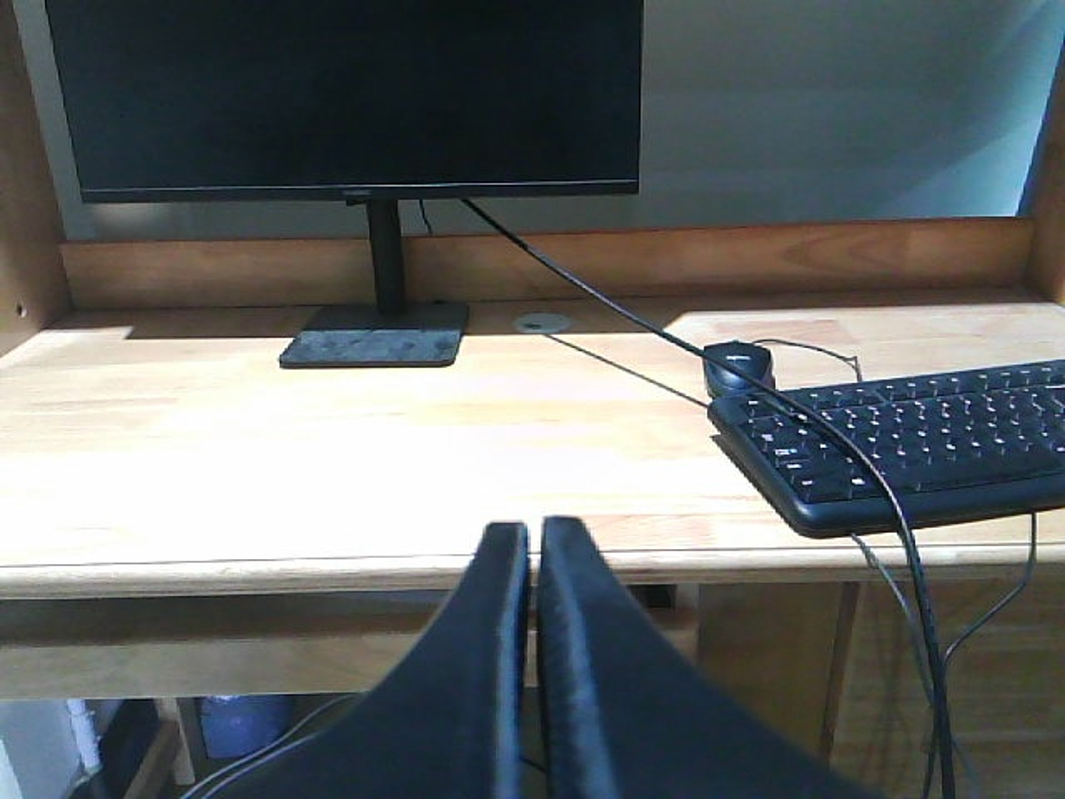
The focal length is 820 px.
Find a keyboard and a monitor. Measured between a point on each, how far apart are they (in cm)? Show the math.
Keyboard: pixel (916, 440), depth ≈ 58.1 cm
Monitor: pixel (341, 92), depth ≈ 76.8 cm
Difference across the image ≈ 54.0 cm
Depth difference = 76.8 - 58.1 = 18.7 cm
Straight-line distance = √(difference across the image² + depth difference²) = √(54.0² + 18.7²) = 57.1 cm
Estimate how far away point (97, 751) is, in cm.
109.8
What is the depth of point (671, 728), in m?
0.068
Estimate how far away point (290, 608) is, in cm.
55.4
